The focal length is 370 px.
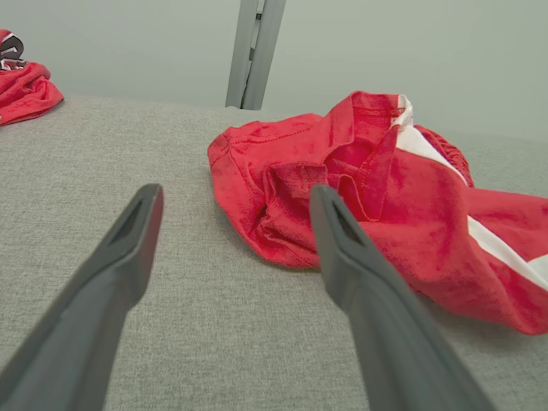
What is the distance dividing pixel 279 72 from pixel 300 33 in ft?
0.27

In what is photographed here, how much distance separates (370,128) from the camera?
0.25 m

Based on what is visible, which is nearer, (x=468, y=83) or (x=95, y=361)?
(x=95, y=361)

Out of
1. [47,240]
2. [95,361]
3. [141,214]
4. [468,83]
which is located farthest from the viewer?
[468,83]

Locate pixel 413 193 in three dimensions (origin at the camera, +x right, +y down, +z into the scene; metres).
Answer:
(0.083, -0.008, 0.232)

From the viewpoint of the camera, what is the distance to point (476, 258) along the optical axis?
0.21 metres

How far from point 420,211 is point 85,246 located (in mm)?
201

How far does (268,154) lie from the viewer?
9.98 inches

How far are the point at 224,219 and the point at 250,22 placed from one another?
0.52 meters

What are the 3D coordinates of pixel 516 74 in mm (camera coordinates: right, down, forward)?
(541, -294, 860)

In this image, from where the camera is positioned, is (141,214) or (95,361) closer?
(95,361)

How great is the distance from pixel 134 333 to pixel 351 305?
0.14 m

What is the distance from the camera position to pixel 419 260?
0.696ft

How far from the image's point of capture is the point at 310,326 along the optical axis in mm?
214

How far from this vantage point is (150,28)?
60.0cm

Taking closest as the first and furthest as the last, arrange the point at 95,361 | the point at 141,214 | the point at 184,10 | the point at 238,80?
1. the point at 95,361
2. the point at 141,214
3. the point at 184,10
4. the point at 238,80

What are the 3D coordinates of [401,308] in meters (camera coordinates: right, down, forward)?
(0.023, 0.019, 0.073)

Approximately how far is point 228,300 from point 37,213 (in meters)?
0.14

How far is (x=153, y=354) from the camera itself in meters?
0.18

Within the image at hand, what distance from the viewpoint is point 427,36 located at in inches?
29.37

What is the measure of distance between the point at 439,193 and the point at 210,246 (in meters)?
0.14

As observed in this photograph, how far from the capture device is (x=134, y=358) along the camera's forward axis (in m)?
0.18

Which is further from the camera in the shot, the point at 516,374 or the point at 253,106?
the point at 253,106
